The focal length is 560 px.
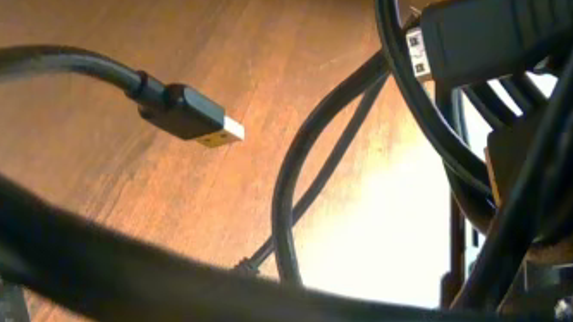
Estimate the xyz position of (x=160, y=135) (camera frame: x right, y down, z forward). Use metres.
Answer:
(-0.127, -0.027, 0.575)

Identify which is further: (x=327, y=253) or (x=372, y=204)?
(x=372, y=204)

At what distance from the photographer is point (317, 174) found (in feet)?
1.810

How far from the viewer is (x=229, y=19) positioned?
719mm

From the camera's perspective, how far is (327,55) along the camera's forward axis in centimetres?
71.2

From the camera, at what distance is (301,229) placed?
53.7 cm

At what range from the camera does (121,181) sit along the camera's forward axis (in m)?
0.532

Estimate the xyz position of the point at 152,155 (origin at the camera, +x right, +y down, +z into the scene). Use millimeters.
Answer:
(-131, -6, 558)

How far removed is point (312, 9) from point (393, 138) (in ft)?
0.798

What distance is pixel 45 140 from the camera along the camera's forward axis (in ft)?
1.791

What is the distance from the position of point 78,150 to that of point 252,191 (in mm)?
172

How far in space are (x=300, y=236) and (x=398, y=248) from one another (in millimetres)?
97

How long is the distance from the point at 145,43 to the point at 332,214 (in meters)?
0.304

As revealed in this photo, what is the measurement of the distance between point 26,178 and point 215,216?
0.174m

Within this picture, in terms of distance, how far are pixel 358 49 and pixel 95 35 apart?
33.0 cm

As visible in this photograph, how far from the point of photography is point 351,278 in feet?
1.693

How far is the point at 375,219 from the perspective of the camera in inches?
22.13

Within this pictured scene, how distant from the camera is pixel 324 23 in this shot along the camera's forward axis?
0.754 metres

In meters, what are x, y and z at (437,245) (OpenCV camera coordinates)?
(0.151, 0.083, 0.558)
